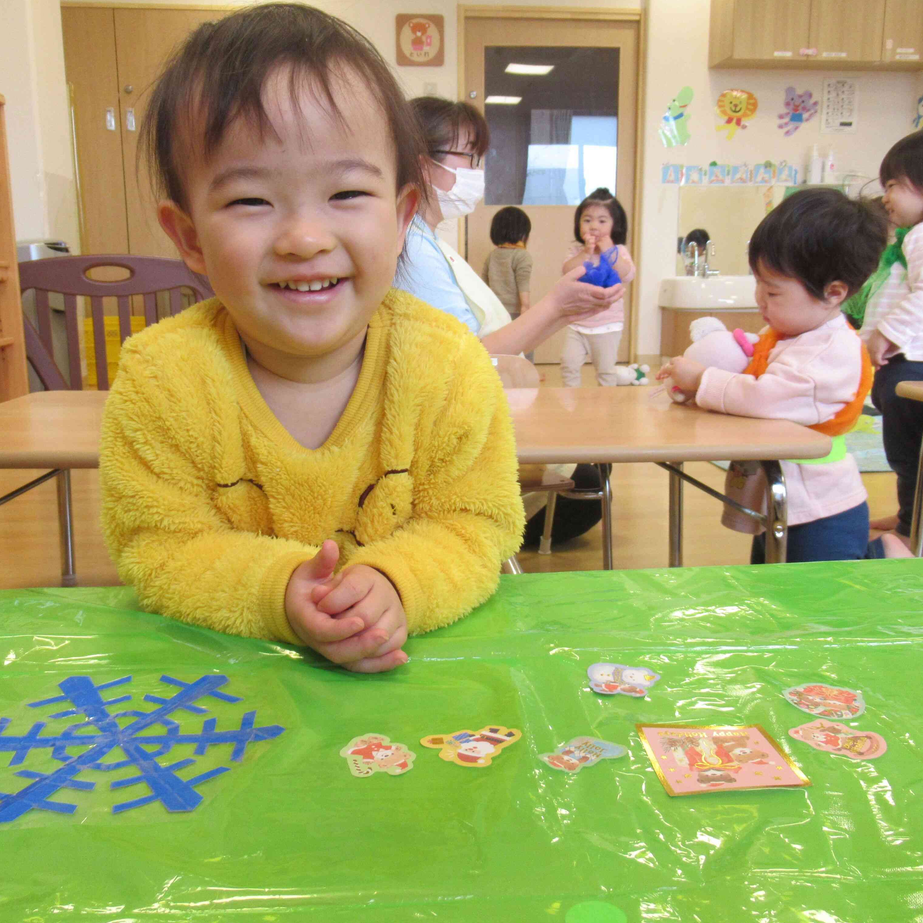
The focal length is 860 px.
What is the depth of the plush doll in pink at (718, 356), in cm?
169.7
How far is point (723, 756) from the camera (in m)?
0.452
